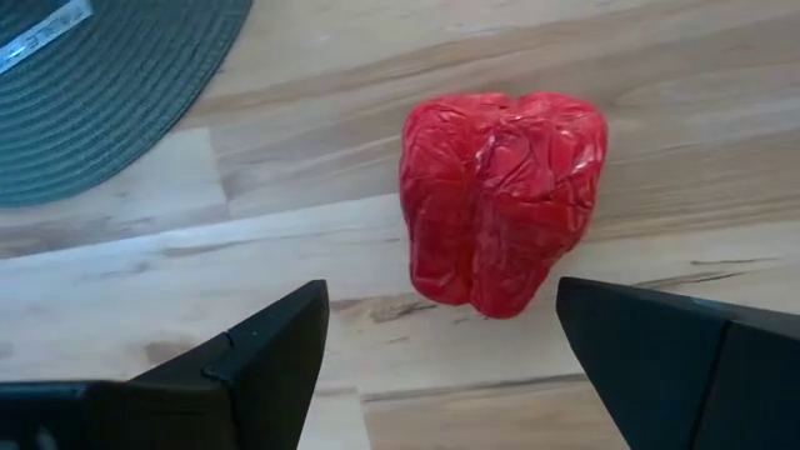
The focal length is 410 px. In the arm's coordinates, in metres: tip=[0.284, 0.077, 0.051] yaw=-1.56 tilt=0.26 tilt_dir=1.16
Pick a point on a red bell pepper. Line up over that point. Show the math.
Red bell pepper: pixel (503, 219)
Spot straight below the gripper: (454, 270)
Offset right in the picture ~ 0.014 m
Offset up in the picture ~ 0.020 m
Picture right, in the arm's axes = (cos(yaw), sin(yaw)) = (cos(-1.56), sin(-1.56)) = (0.011, -1.000)
Picture up, in the arm's axes = (-sin(yaw), cos(yaw)) = (1.000, 0.011)
Move = offset right * picture right + offset up * picture up = 0.014 * (0.011, -1.000) + 0.020 * (1.000, 0.011) = (0.020, -0.014) m
New position = tip + move = (0.284, 0.077) + (0.020, -0.014) = (0.304, 0.063) m
Length of the move = sqrt(0.020**2 + (-0.014)**2) = 0.024 m
Already lined up (within 0.02 m)? 0.024 >= 0.02, so no
